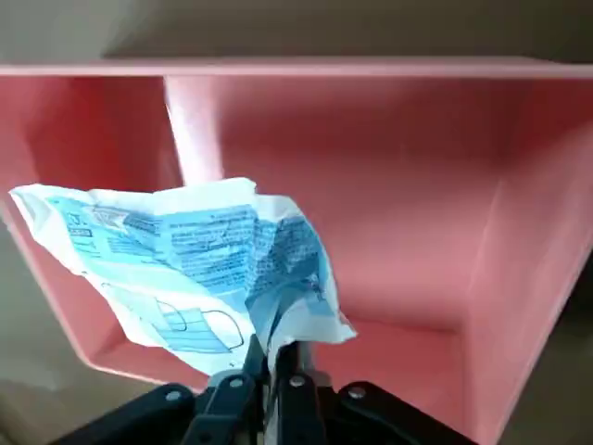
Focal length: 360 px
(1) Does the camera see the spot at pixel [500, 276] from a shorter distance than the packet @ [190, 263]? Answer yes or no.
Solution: no
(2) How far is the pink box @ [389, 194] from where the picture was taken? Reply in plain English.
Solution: I'd estimate 10.2 inches.
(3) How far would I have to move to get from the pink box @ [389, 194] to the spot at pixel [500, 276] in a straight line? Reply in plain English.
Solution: That's roughly 3.7 inches.
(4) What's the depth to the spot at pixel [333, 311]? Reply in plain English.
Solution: Depth: 5.5 inches.
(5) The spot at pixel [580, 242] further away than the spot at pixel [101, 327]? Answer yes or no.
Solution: no
